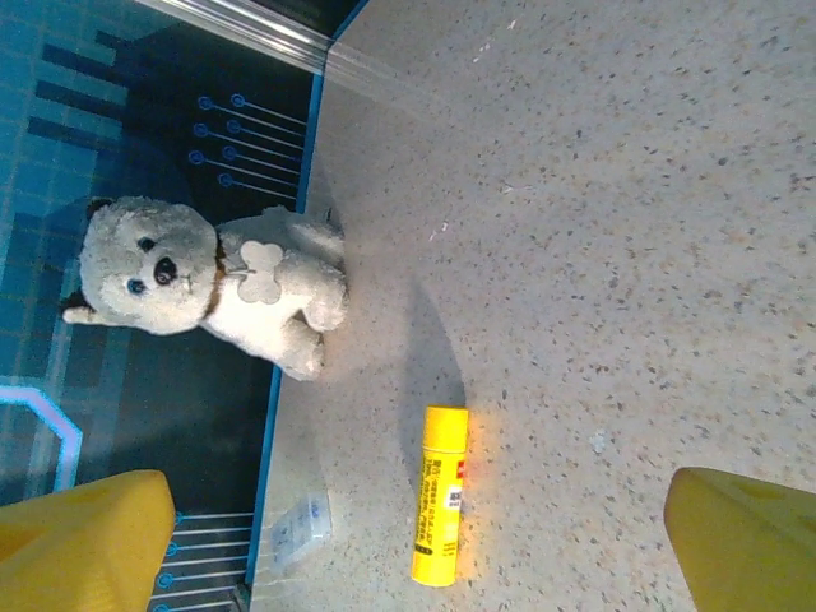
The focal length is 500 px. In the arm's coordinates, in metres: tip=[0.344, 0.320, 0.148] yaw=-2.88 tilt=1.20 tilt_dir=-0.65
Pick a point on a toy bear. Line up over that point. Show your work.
Toy bear: at (205, 282)
Going straight down, the gripper lands at: (771, 496)
Gap right in the image: about -0.308 m
Gap up in the image: about 0.164 m
Image right, in the arm's axes = (cos(yaw), sin(yaw)) = (cos(-2.88), sin(-2.88)) = (-0.966, -0.259)
Image up, in the arm's axes = (-sin(yaw), cos(yaw)) = (0.259, -0.966)
Move = gap right * image right + gap up * image up = -0.308 * (-0.966, -0.259) + 0.164 * (0.259, -0.966) = (0.340, -0.079) m
Target = tip + move = (0.344, 0.320) + (0.340, -0.079) = (0.684, 0.241) m
Distance to move = sqrt(0.340^2 + (-0.079)^2) = 0.349 m
Lined up already (within 0.02 m)? 0.349 >= 0.02, so no
